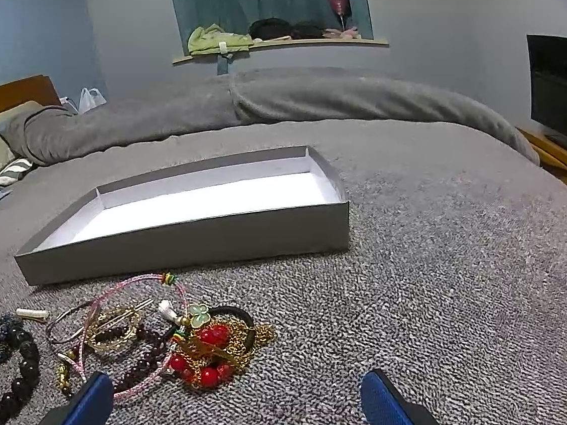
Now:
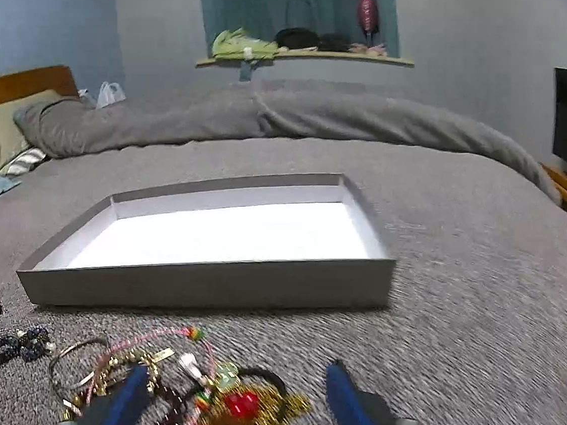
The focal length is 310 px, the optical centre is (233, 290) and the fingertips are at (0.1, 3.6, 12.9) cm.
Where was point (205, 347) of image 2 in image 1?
[180, 293]
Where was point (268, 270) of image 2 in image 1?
[233, 223]
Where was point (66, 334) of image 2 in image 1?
[61, 303]
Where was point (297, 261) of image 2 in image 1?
[258, 212]
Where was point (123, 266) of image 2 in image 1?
[107, 236]
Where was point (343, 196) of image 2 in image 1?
[311, 166]
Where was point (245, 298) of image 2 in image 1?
[216, 252]
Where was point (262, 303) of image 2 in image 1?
[232, 256]
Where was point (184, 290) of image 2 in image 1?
[162, 250]
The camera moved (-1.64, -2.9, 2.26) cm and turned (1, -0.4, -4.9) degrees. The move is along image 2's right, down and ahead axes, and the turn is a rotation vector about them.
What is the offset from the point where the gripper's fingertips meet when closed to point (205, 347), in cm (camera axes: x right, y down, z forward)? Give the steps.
Same point in image 1: (180, 293)
Lens distortion: small
Without the rotation = (180, 293) rotated by (-1, 0.4, 4.9) degrees = (182, 294)
Disparity in y = 294 - 347 = -53 px
Pixels from centre = 294 - 290 = 4 px
Depth = (focal length · move down - pixels from centre · move ahead) / disparity = (310 · (-2.9) - 4 · 2.26) / (-53) = (-899 - 9.04) / (-53) = -908.04 / (-53) = 17.1 cm
Right of the camera = (x - centre x) · depth / focal length = (205 - 233) · 17.1 / 310 = -1.5 cm
Down from the camera = (y - centre y) · depth / focal length = (347 - 290) · 17.1 / 310 = 3.1 cm
From the fingertips = (right, down, depth) - fingertips = (-1.5, 3.1, 17.1) - (0.1, 3.6, 12.9) = (-1.6, -0.5, 4.2) cm
Between the fingers? no
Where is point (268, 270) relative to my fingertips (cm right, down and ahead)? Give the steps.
Same point in image 1: (233, 223)
Lens distortion: small
Without the rotation = (233, 223) rotated by (-1, 0.4, 4.9) degrees = (241, 229)
Disparity in y = 229 - 270 = -41 px
Pixels from centre = 229 - 290 = -61 px
Depth = (focal length · move down - pixels from centre · move ahead) / disparity = (310 · (-2.9) - (-61) · 2.26) / (-41) = (-899 - (-137.86)) / (-41) = -761.14 / (-41) = 18.6 cm
Right of the camera = (x - centre x) · depth / focal length = (268 - 233) · 18.6 / 310 = 2.1 cm
Down from the camera = (y - centre y) · depth / focal length = (270 - 290) · 18.6 / 310 = -1.2 cm
From the fingertips = (right, down, depth) - fingertips = (2.1, -1.2, 18.6) - (0.1, 3.6, 12.9) = (2.0, -4.8, 5.7) cm
Between the fingers? no
